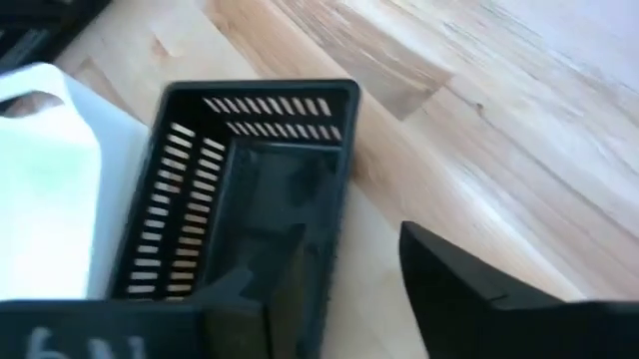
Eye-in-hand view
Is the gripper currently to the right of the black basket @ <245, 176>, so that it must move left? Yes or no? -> yes
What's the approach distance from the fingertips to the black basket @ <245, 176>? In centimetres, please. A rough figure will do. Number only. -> 11
